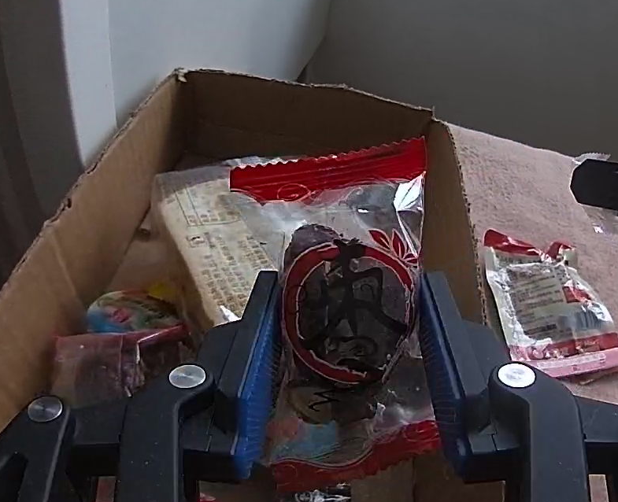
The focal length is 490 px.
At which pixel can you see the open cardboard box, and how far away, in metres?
(124,188), 0.233 metres

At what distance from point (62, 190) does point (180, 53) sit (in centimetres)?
12.4

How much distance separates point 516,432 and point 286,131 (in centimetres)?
25.0

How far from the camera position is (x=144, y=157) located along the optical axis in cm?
24.9

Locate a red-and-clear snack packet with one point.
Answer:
[345, 314]

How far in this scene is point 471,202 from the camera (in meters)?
0.320

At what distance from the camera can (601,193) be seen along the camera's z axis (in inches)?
6.36

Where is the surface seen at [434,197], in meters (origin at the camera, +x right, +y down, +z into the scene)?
(0.069, -0.028, 0.260)

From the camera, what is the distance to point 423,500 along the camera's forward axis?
0.554ft

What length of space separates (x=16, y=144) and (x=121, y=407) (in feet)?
0.632

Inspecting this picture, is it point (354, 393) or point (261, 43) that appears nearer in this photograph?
point (354, 393)

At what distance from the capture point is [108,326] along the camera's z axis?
0.191 metres

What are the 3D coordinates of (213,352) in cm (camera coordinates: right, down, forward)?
(-1.9, 2.1, 9.4)

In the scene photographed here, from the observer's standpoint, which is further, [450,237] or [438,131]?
[438,131]

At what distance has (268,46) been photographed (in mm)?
479

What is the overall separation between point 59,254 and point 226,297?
0.074m

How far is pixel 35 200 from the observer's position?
24.1 cm

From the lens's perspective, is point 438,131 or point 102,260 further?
point 438,131

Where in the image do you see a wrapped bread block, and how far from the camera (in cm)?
(211, 234), 19.3 cm

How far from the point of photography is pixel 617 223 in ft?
1.050
